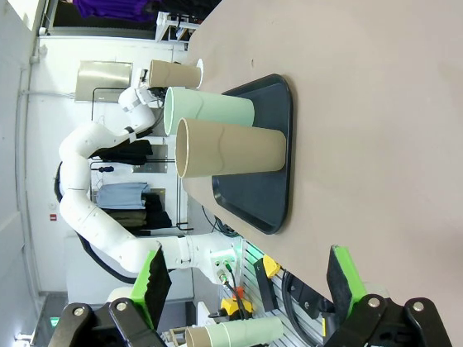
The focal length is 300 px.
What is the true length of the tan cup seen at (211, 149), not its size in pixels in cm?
16.7 centimetres

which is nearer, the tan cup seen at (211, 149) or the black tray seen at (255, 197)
The tan cup

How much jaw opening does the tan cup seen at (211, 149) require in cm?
7.0 centimetres

